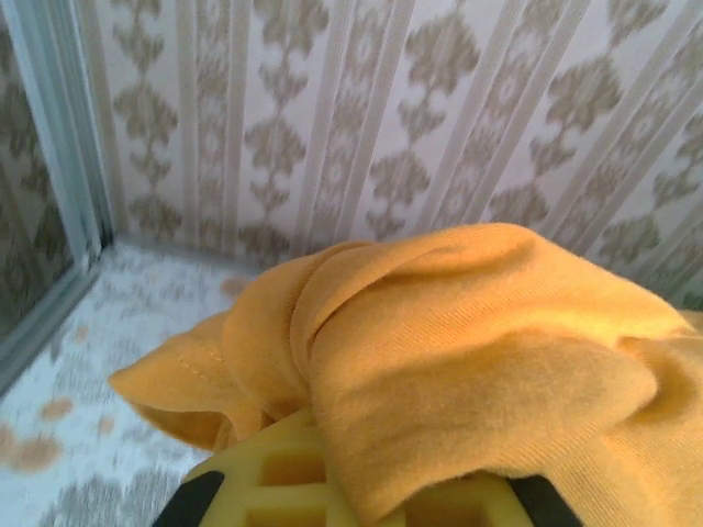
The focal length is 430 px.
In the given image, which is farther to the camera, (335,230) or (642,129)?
(335,230)

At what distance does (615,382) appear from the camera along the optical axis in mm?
68

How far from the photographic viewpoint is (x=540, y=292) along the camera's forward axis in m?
0.076

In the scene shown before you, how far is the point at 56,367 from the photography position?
39.5cm

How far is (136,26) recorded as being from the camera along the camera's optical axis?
401 millimetres

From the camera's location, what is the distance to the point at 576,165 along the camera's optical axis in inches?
17.61

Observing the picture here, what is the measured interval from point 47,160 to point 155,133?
0.116 metres

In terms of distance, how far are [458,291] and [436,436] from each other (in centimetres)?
2.5

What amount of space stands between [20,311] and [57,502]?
9.61 inches

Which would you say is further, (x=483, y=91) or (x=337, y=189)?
(x=337, y=189)

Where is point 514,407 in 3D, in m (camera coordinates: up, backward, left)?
(-0.021, -0.063, -0.024)

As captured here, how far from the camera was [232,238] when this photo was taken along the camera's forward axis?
1.828 ft

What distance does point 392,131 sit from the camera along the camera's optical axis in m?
0.444

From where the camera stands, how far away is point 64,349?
41.0cm

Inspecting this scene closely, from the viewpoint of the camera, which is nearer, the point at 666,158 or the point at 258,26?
the point at 258,26

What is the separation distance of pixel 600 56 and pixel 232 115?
1.173 ft

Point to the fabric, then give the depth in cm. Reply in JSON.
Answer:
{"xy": [472, 340], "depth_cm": 7.3}

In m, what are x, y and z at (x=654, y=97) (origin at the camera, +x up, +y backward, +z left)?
(0.157, -0.397, -0.280)
